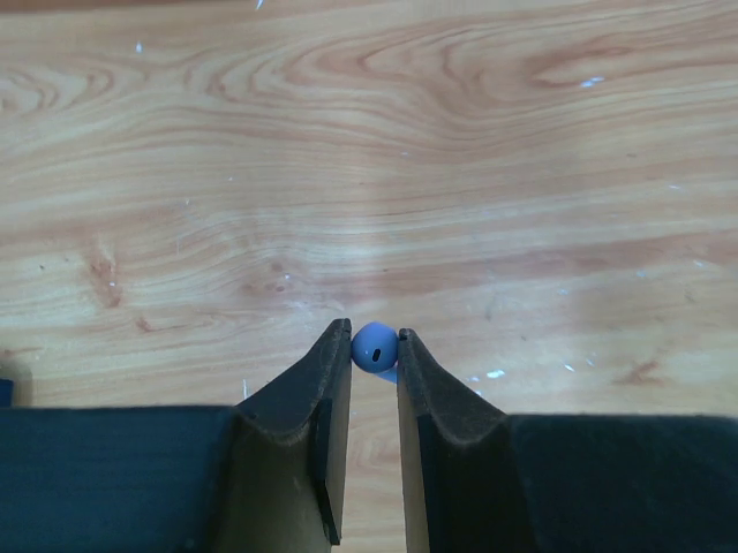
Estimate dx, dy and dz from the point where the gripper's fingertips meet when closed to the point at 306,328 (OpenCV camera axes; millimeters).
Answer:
(-35, 7, 84)

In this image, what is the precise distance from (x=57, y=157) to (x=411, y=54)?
186 millimetres

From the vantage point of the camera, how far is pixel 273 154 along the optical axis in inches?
8.85

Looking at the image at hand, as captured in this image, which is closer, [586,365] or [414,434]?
[414,434]

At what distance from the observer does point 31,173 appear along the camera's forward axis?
22.8 centimetres

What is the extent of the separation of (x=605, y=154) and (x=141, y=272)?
0.24m

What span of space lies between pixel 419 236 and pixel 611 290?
10.2cm

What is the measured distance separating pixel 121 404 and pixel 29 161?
13.5 cm

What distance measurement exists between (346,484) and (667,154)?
0.24 meters

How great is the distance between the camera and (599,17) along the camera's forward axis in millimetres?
214

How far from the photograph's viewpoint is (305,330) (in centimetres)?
23.4

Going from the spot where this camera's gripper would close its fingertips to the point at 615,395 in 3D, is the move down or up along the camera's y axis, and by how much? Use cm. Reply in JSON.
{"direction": "down", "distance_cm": 4.2}

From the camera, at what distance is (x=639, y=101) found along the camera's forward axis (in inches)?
8.56

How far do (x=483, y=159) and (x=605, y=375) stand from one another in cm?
12.8

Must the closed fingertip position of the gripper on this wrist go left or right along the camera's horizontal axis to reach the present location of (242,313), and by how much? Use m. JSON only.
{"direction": "left", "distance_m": 0.068}

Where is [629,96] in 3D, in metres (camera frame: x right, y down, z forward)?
(0.123, -0.090, 0.217)

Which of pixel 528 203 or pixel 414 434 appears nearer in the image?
pixel 414 434

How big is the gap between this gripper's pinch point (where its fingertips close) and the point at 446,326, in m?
0.09

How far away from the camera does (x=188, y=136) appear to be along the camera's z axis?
225 mm

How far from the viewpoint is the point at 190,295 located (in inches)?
9.18

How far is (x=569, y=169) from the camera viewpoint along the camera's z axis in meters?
0.22

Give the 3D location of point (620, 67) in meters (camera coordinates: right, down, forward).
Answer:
(0.119, -0.104, 0.216)

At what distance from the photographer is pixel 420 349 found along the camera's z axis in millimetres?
120

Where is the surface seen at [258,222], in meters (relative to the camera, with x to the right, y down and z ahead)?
(-0.059, -0.029, 0.228)
